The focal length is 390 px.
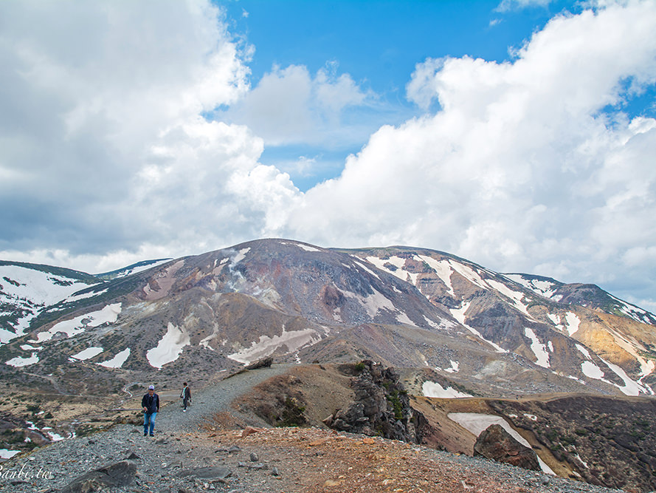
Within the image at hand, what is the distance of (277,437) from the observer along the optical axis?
13.6 metres

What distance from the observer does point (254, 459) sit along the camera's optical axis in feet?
35.2

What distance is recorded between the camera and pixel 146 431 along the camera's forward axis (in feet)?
45.4

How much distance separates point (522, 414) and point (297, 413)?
4847cm

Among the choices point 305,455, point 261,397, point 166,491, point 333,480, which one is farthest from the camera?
point 261,397

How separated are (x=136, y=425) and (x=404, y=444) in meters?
11.1

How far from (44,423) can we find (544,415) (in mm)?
68178

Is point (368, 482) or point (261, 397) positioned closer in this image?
point (368, 482)

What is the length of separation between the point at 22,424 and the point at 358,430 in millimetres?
46111

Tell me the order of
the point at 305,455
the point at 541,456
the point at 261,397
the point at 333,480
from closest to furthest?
the point at 333,480
the point at 305,455
the point at 261,397
the point at 541,456

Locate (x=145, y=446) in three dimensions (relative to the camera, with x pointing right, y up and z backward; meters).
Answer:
(-5.58, -6.17, -11.85)

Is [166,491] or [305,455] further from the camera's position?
[305,455]

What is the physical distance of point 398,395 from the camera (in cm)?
3611

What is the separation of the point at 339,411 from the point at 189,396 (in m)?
8.78

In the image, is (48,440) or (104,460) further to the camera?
(48,440)

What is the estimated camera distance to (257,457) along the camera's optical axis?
10883 millimetres

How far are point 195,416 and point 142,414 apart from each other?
2.55 metres

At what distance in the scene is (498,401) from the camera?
200 feet

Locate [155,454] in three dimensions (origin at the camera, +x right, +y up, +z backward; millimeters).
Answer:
(-4891, -5959, -10965)

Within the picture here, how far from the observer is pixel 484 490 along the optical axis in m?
9.02

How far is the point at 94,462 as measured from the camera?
9691 mm

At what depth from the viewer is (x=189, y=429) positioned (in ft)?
57.5

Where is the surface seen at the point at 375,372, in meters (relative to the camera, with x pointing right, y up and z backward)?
(4.28, -11.55, -35.68)
